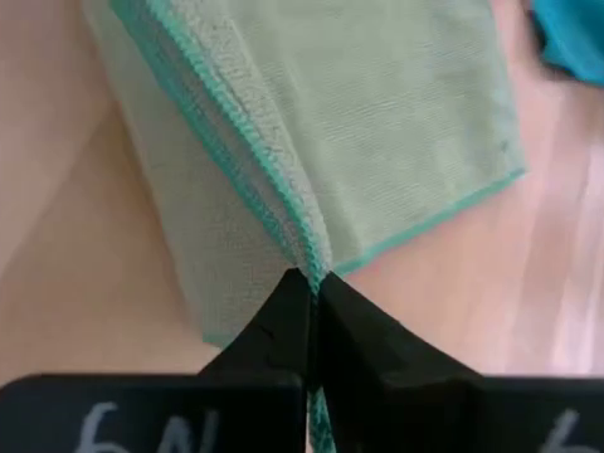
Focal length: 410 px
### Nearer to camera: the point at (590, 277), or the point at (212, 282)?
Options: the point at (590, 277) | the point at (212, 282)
the point at (212, 282)

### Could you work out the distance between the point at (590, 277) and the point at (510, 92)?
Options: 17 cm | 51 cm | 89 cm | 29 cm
17 cm

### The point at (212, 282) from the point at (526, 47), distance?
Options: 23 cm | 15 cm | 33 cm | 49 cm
33 cm

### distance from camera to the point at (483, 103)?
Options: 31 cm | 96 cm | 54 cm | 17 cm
31 cm

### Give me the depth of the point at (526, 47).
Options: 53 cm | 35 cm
35 cm

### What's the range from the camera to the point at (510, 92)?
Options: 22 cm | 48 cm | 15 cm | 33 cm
33 cm

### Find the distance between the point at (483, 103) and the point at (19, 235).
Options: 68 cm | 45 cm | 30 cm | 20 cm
30 cm

